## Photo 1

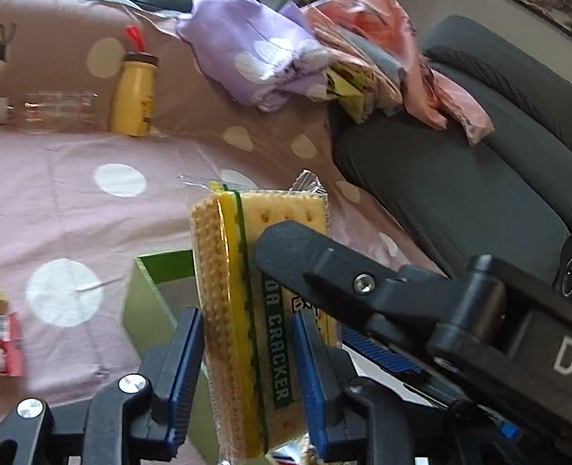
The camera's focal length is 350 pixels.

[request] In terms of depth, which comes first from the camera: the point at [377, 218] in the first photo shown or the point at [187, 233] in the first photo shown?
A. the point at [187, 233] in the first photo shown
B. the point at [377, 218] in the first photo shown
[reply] A.
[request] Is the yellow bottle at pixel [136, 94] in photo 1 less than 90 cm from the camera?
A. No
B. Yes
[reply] B.
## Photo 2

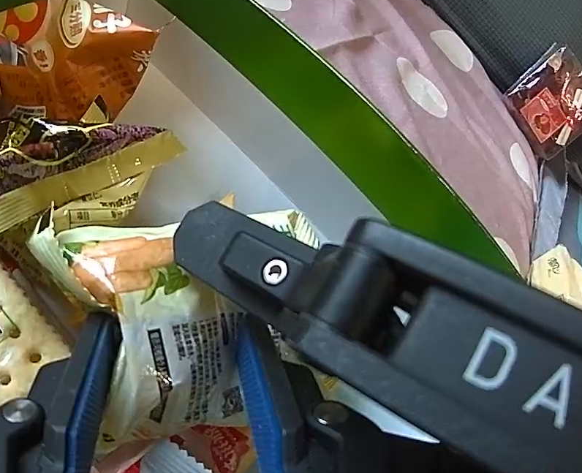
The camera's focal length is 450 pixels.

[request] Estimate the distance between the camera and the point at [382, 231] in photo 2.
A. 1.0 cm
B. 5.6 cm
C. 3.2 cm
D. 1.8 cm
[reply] B.
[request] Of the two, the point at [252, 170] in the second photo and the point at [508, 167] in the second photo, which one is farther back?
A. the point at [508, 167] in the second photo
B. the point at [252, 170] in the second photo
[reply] A.
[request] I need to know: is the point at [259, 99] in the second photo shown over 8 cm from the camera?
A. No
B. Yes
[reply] B.
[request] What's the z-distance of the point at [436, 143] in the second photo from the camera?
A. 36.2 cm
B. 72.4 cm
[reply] A.
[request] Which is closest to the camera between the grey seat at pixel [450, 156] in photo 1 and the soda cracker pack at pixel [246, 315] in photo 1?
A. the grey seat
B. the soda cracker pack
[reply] B.
